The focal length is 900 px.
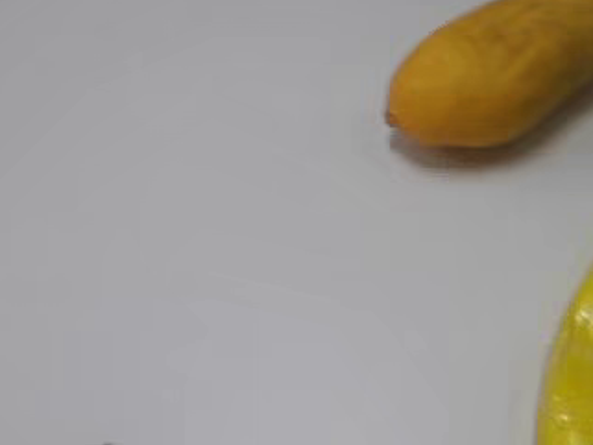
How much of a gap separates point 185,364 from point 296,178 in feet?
0.332

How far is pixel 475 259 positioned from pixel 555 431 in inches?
4.10

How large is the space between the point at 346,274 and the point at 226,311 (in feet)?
0.171

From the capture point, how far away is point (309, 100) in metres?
0.434

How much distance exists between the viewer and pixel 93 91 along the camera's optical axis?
0.446 m

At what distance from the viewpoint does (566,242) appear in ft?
1.228

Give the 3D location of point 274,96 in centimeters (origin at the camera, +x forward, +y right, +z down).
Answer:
(43.7, -1.0, -6.0)

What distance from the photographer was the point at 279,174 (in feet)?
1.345

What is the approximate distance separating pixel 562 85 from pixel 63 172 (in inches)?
8.85

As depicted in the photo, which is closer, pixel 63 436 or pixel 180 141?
pixel 63 436

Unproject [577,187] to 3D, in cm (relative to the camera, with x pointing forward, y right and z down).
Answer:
(39.0, 12.2, -1.5)

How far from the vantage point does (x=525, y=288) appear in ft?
1.193

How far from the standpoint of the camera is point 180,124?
1.414 feet

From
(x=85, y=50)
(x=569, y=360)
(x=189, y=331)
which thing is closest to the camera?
(x=569, y=360)

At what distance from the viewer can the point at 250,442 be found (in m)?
0.337

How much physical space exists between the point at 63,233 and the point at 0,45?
0.409 ft

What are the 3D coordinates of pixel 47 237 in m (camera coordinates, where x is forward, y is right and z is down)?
(0.399, -0.108, 0.007)

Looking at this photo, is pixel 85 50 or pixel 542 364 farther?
pixel 85 50

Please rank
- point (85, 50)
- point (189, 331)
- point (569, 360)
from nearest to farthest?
point (569, 360), point (189, 331), point (85, 50)

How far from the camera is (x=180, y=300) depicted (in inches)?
14.82

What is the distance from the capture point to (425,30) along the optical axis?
0.456m

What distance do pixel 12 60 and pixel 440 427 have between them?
28.0cm

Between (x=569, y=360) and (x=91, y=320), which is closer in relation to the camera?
(x=569, y=360)
